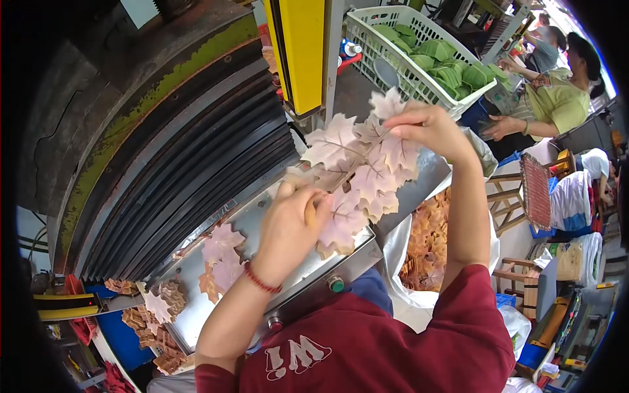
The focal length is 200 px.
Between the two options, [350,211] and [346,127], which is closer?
[346,127]

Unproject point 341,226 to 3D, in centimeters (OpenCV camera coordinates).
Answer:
(2.4, 3.8, 30.8)

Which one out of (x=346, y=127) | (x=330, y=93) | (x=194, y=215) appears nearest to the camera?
(x=330, y=93)

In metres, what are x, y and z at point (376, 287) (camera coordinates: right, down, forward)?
(0.127, 0.215, 0.459)

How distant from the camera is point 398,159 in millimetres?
320

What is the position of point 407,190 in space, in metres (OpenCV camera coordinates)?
(0.163, -0.022, 0.378)

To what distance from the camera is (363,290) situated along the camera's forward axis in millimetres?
430

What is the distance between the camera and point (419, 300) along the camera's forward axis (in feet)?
1.70

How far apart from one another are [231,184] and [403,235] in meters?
0.45

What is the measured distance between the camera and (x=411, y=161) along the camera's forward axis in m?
0.33

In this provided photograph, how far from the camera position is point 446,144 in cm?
22.5

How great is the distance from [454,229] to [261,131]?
0.33 meters

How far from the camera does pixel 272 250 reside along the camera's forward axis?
0.694ft

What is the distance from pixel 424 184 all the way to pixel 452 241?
14.6 centimetres

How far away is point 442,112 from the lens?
0.22 meters

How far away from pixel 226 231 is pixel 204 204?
0.08 m

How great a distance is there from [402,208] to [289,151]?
0.785 feet

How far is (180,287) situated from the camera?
327 millimetres

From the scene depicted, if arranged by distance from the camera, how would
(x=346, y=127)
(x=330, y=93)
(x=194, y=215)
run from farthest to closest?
1. (x=194, y=215)
2. (x=346, y=127)
3. (x=330, y=93)

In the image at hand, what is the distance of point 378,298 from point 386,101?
415 mm

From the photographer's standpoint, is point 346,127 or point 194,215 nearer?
point 346,127

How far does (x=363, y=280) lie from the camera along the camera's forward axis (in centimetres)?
45.8
